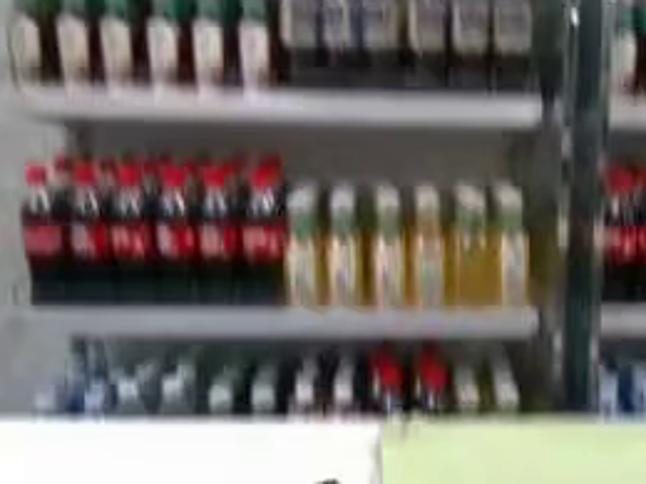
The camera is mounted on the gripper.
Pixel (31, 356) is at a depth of 1.60 m.
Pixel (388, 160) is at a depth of 1.41 m.
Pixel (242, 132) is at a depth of 1.41 m.
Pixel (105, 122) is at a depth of 1.41 m.
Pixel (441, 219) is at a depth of 1.34 m.
